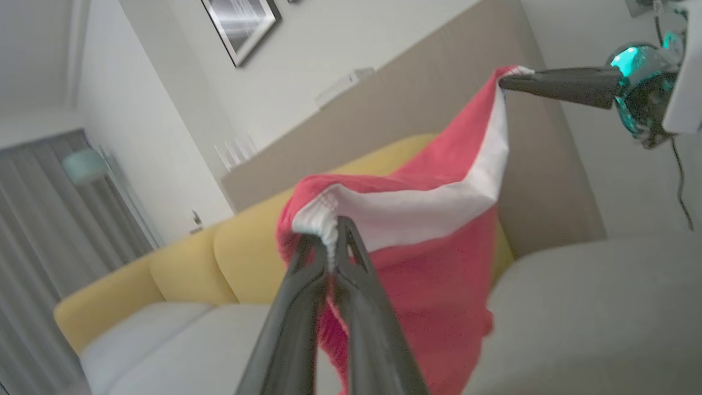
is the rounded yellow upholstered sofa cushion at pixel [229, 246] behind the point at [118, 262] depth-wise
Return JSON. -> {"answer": false}
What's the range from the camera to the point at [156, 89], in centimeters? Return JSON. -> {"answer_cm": 168.0}
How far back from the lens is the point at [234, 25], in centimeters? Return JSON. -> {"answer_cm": 147.2}
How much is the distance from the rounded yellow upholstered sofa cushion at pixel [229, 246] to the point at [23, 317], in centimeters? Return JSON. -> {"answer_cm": 254.9}
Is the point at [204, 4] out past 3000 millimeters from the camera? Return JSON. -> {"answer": false}
